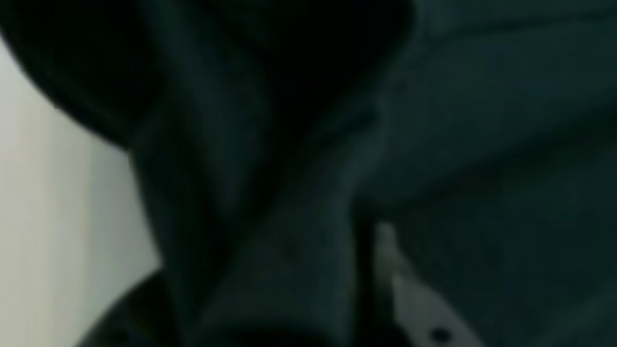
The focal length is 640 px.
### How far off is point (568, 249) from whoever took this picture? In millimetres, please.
155

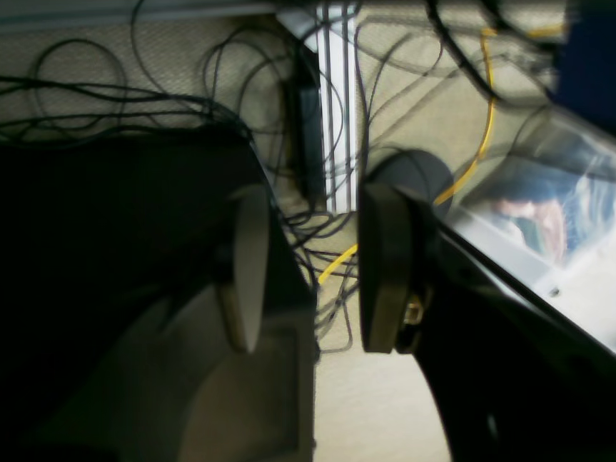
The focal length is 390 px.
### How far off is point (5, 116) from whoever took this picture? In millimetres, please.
532

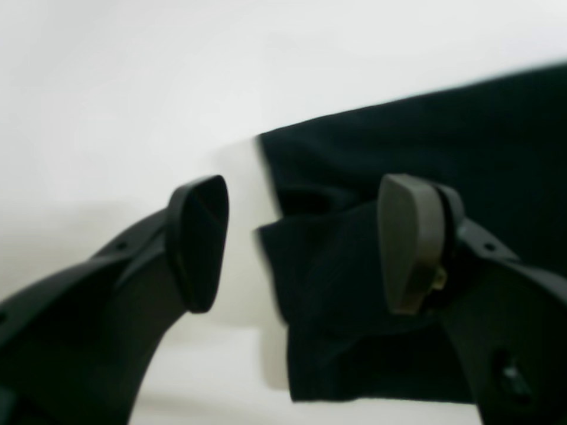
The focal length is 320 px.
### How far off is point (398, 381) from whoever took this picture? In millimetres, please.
180

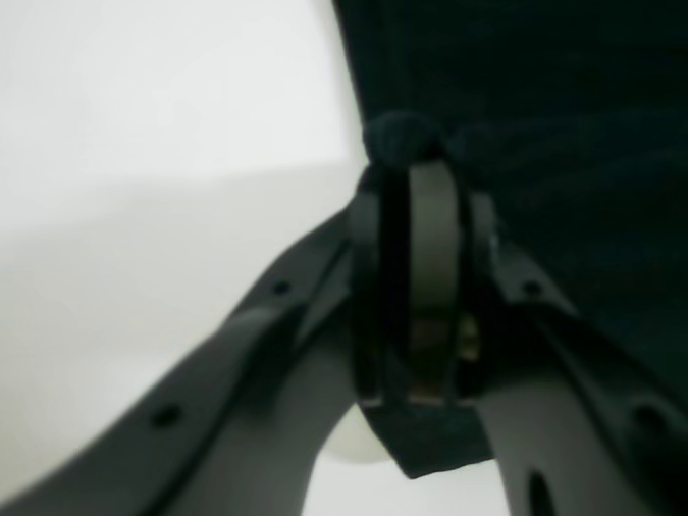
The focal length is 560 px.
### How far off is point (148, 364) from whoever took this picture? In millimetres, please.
212

